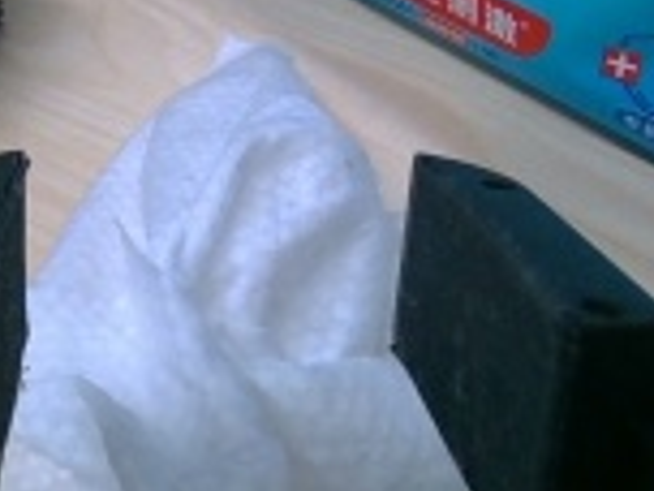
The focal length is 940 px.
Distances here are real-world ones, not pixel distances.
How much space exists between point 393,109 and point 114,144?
0.06m

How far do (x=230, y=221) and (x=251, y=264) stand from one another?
10 millimetres

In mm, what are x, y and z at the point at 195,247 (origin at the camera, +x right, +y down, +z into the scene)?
(-25, 0, 173)

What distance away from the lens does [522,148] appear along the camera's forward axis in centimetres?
20.2

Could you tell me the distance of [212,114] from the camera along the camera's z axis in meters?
0.20

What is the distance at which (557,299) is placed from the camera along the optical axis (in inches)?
3.04

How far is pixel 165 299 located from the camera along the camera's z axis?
6.54 inches

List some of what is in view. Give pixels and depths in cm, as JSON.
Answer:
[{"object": "crumpled white wipe", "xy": [221, 346], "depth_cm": 16.3}]

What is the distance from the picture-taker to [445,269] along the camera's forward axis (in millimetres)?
97

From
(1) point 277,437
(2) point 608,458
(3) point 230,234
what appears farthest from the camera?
(3) point 230,234

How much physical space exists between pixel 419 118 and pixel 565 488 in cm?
13.9

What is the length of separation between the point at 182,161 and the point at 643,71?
0.09 metres

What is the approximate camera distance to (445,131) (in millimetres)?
207

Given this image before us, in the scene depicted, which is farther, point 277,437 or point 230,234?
point 230,234

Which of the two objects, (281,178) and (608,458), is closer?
(608,458)

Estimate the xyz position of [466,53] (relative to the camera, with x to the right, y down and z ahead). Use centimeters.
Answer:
(3.1, -4.4, 22.0)

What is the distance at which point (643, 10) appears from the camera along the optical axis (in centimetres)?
17.1

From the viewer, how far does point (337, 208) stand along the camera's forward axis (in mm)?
182
